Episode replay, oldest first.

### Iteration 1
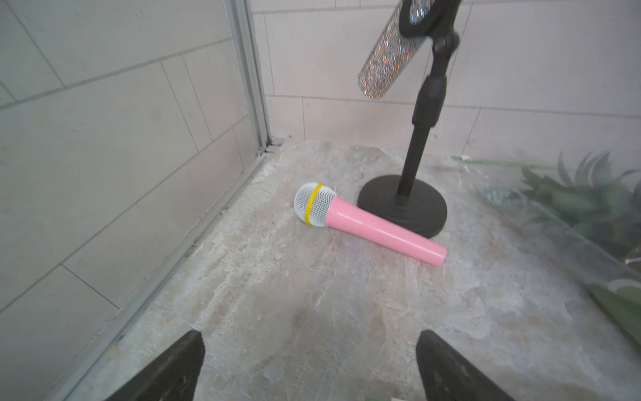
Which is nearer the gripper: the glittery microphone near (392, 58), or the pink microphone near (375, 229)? The pink microphone

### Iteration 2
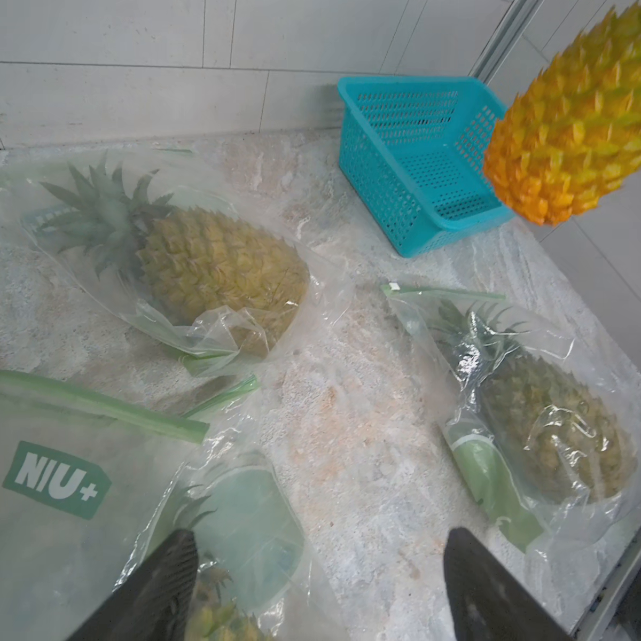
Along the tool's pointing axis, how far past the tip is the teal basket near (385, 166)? Around 438 millimeters

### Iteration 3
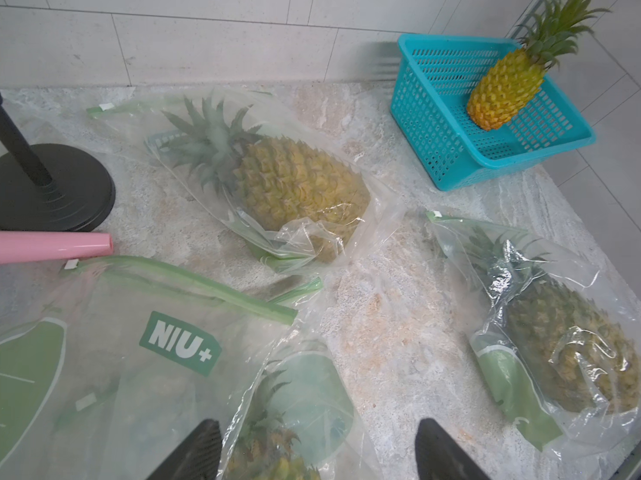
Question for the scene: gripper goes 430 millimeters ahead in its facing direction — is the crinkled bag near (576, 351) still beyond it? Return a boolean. False
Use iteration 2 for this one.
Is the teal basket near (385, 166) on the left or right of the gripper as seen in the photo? Right
